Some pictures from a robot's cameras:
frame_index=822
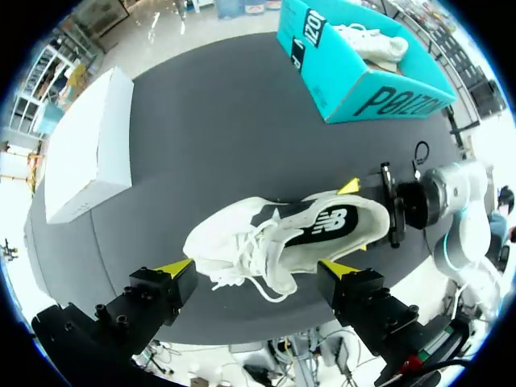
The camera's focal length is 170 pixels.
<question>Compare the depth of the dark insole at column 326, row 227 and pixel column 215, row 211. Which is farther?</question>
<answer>pixel column 215, row 211</answer>
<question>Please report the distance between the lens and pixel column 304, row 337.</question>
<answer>84.4 cm</answer>
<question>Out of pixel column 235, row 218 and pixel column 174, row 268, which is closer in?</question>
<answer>pixel column 174, row 268</answer>
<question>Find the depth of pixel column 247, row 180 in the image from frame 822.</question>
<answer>27.8 cm</answer>
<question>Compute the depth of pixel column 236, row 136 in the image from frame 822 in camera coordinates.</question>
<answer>28.0 cm</answer>
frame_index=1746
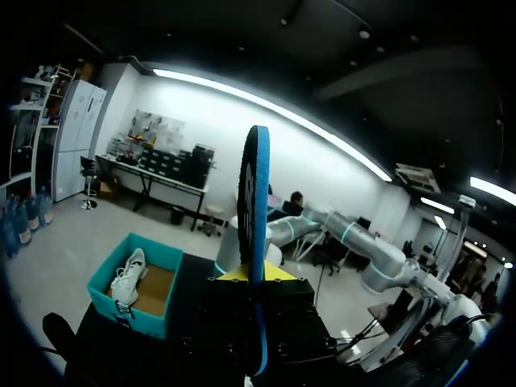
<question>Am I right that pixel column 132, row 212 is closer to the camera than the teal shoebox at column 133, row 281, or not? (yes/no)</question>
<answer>no</answer>
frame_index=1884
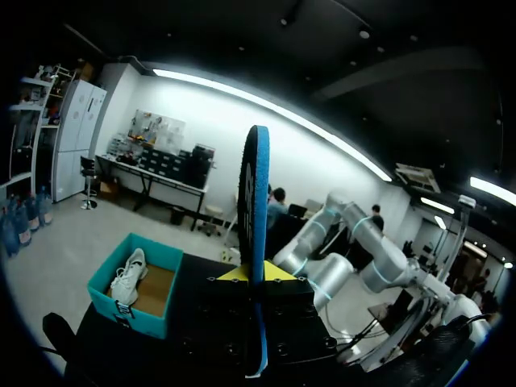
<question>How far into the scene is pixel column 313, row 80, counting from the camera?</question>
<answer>244.8 cm</answer>
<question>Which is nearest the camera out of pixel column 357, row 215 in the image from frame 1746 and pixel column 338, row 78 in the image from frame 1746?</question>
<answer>pixel column 338, row 78 in the image from frame 1746</answer>
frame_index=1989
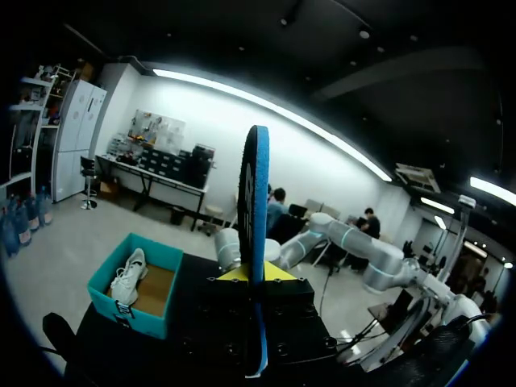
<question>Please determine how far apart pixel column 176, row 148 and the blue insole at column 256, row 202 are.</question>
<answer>291.2 cm</answer>
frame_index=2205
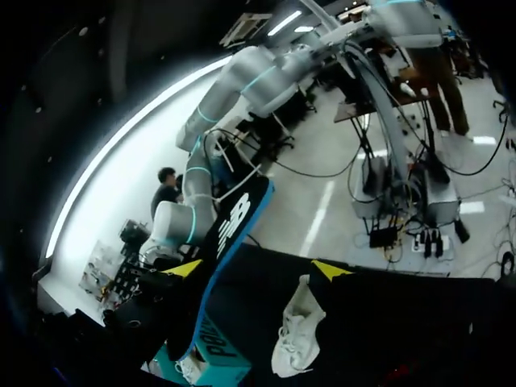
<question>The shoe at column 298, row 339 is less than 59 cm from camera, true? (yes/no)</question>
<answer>yes</answer>
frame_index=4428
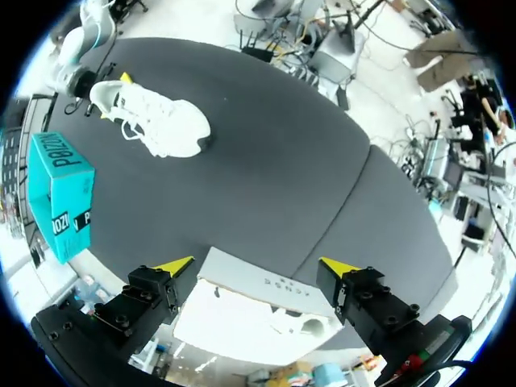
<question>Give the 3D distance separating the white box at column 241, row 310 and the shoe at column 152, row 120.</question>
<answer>36.9 cm</answer>
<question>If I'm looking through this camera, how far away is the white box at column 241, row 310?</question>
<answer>27.0 cm</answer>
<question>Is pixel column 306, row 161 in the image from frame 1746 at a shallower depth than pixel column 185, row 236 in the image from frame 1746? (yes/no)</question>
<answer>no</answer>
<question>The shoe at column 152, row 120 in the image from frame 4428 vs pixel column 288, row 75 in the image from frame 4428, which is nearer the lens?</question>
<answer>the shoe at column 152, row 120 in the image from frame 4428</answer>
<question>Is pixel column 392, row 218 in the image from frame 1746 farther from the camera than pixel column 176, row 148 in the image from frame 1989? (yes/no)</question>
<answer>yes</answer>
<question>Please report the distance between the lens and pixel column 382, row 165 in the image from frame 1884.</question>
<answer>340.5 cm</answer>
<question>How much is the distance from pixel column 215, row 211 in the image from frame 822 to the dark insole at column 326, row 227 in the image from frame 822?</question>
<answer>18.1 cm</answer>
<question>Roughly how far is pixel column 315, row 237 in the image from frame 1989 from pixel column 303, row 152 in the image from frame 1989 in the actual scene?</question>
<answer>290.8 cm</answer>
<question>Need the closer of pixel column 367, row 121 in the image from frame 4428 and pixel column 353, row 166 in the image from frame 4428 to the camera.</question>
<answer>pixel column 353, row 166 in the image from frame 4428</answer>
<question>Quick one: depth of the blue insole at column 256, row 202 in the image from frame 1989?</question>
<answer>8.7 cm</answer>
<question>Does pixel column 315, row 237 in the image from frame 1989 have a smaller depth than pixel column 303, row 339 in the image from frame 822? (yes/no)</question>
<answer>yes</answer>
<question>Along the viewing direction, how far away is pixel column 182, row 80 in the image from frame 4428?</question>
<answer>26.7 cm</answer>
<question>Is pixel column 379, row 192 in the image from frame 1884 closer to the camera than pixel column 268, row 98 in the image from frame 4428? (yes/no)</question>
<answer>no</answer>
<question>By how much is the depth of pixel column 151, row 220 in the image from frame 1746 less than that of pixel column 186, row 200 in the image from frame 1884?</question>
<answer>66.4 cm</answer>
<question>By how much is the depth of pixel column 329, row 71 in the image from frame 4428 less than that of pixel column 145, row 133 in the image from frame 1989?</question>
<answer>179.7 cm</answer>
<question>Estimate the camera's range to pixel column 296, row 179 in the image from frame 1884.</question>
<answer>341.8 cm</answer>
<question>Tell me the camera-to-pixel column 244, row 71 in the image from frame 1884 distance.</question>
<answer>239.9 cm</answer>
